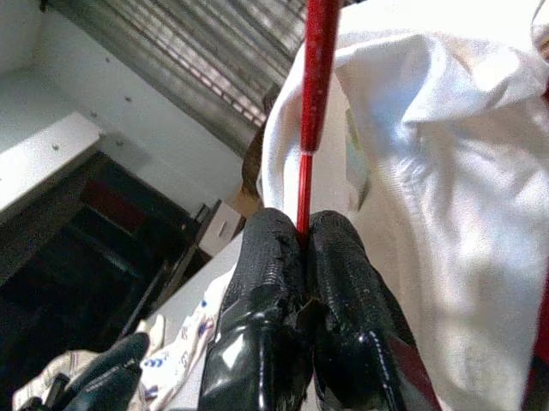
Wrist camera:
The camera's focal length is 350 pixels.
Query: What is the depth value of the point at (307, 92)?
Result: 7.3 cm
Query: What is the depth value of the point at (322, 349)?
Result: 6.1 cm
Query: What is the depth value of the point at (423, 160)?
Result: 16.0 cm
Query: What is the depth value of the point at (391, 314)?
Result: 6.1 cm
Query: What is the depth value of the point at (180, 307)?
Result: 98.9 cm
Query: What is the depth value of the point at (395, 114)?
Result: 14.9 cm
